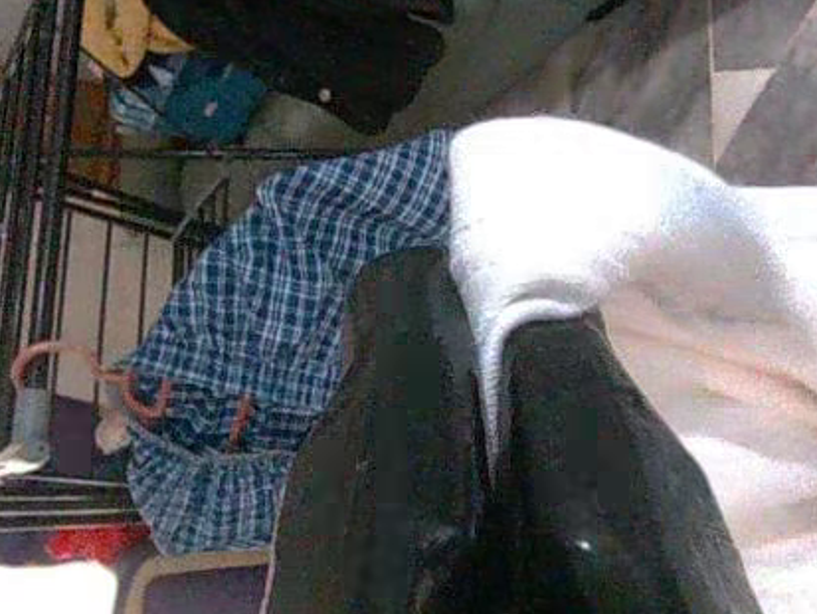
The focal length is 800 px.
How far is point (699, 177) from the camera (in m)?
0.088
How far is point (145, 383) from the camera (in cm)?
66.4
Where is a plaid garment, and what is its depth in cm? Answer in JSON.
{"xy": [252, 319], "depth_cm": 64.6}
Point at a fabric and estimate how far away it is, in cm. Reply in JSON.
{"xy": [119, 26], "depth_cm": 117.0}
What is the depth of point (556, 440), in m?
0.063
